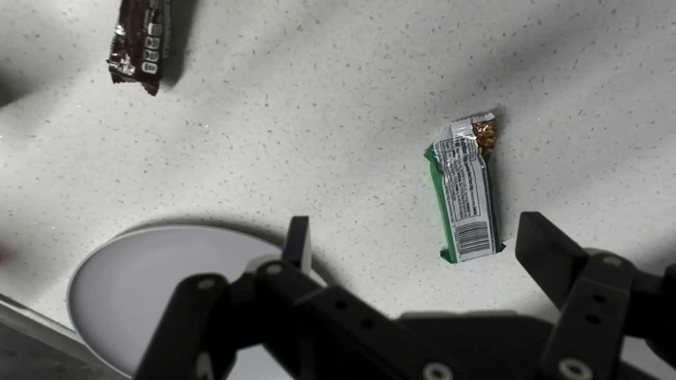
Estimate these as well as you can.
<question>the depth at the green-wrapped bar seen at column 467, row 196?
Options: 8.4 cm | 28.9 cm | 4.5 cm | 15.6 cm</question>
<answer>28.9 cm</answer>
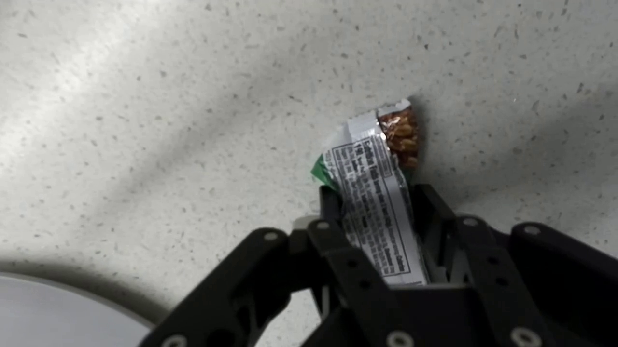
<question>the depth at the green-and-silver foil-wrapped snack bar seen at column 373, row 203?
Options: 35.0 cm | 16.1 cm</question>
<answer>16.1 cm</answer>
